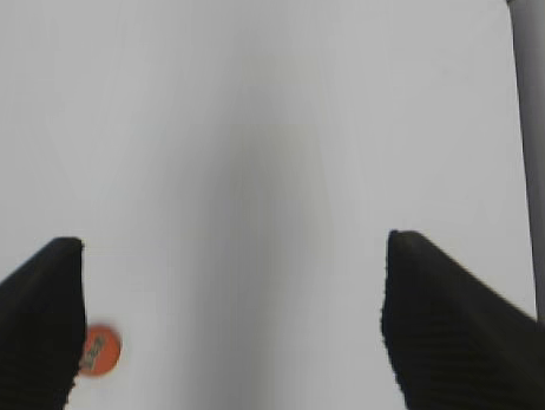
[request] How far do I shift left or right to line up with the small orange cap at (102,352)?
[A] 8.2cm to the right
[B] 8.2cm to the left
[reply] [B]
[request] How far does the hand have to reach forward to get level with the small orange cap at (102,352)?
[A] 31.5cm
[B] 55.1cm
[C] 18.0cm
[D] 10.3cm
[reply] [C]
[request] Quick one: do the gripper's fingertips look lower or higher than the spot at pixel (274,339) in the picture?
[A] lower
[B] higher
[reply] [B]
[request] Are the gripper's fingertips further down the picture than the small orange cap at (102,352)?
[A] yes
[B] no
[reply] [B]
